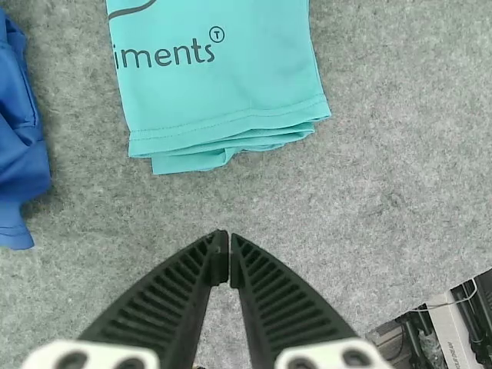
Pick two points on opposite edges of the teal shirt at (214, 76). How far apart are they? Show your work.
True size ≈ 14.6 cm
Opposite edges: (120, 91), (316, 60)
Size in the image = sqrt((316 - 120)^2 + (91 - 60)^2) = 198 px
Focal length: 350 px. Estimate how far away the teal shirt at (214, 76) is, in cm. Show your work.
Depth = focal length * true size / size in the image = 350 * 14.6 / 198 = 25.8 cm
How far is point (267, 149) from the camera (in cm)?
28.1
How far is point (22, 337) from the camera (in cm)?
26.1
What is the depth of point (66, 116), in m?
0.256
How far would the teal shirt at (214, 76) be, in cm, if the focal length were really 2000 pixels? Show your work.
Depth = focal length * true size / size in the image = 2000 * 14.6 / 198 = 147.5 cm
